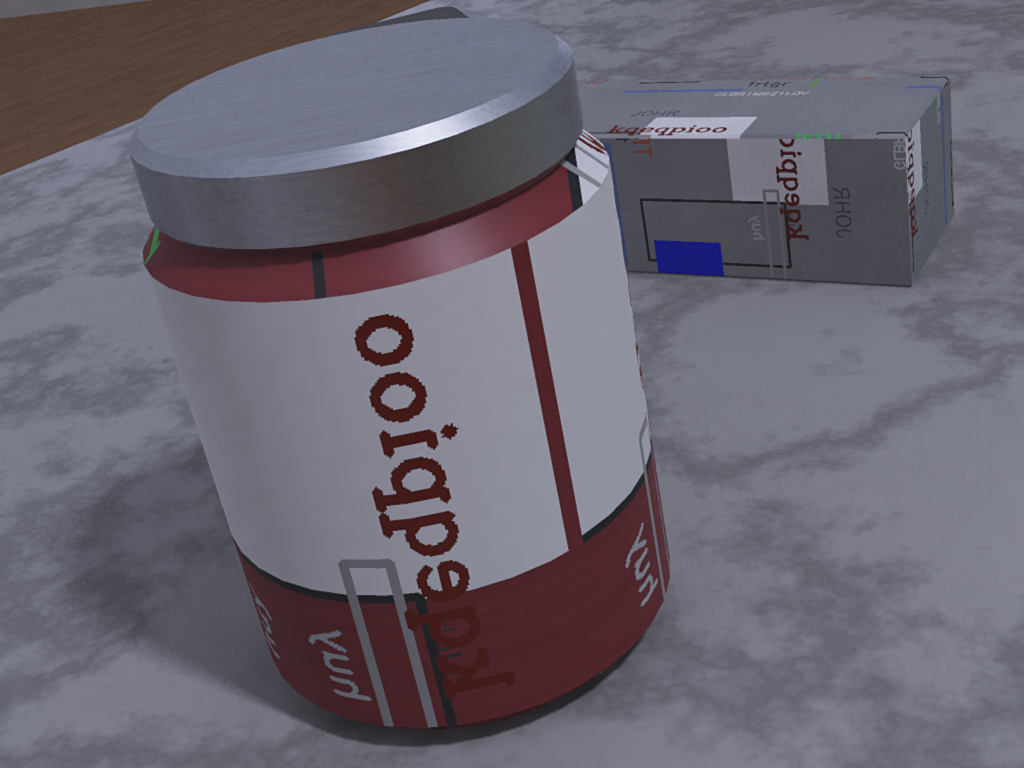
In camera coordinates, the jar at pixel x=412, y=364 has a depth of 8.1 in.
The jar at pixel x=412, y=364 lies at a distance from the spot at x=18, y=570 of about 6.1 in.
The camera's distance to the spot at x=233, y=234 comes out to 8.0 in.
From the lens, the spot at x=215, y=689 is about 10.5 in away.
